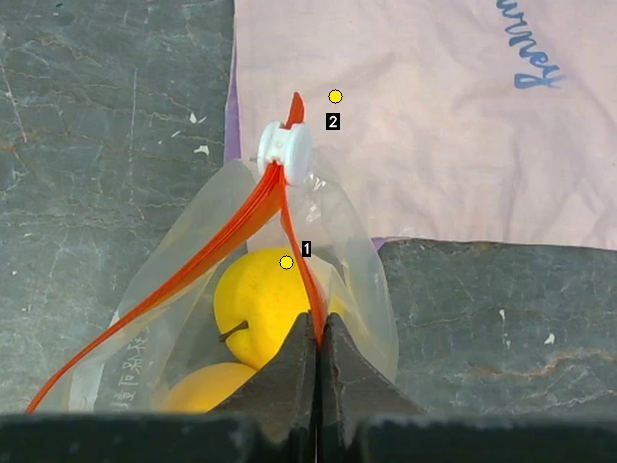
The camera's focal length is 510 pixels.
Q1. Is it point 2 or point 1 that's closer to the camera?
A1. Looking at point 2 and point 1, the camera sits closer to point 1.

